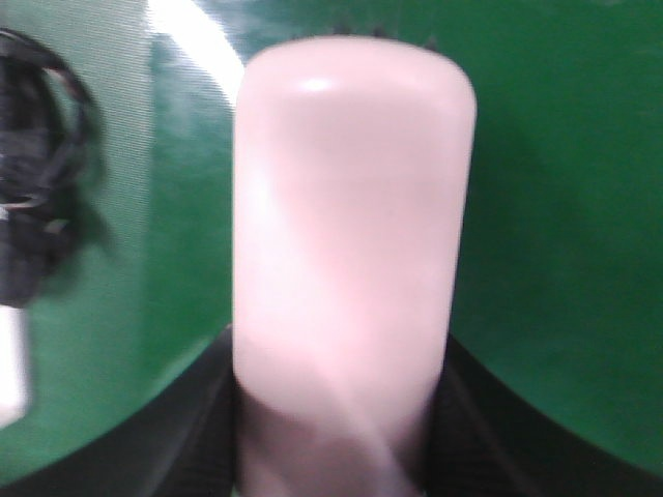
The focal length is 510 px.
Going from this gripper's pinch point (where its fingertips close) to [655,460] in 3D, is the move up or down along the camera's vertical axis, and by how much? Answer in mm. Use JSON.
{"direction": "down", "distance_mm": 77}

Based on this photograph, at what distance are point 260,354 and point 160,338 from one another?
0.543 ft

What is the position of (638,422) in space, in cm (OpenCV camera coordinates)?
(14.1, 8.8, 23.7)

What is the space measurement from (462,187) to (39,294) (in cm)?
22.2

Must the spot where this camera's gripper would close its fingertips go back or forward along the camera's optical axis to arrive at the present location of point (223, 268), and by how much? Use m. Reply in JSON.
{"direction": "forward", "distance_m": 0.110}

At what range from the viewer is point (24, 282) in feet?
0.708

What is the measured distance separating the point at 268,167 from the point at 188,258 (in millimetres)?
157

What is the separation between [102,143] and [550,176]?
0.616ft

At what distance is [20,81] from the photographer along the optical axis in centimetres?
20.7

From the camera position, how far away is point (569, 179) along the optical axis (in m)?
0.209

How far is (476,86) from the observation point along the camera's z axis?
20.2 centimetres

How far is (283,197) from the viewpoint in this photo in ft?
0.277

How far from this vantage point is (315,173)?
82mm

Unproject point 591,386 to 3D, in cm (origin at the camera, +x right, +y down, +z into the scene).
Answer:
(11.8, 7.0, 23.4)

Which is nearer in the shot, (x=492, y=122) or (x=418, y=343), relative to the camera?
(x=418, y=343)

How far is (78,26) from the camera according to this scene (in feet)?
0.683

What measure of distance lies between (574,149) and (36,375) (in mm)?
268

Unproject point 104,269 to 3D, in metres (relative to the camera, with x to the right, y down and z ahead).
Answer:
(-0.104, 0.017, 0.235)

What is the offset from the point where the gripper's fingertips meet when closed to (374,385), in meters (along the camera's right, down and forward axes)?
(0.008, -0.002, -0.028)

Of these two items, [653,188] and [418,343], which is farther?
[653,188]

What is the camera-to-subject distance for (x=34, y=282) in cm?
22.0

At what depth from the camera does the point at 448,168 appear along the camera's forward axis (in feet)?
0.286

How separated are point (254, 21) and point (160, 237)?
101 mm

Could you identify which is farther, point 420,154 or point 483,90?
point 483,90

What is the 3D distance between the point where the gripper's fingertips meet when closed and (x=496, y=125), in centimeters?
13.0
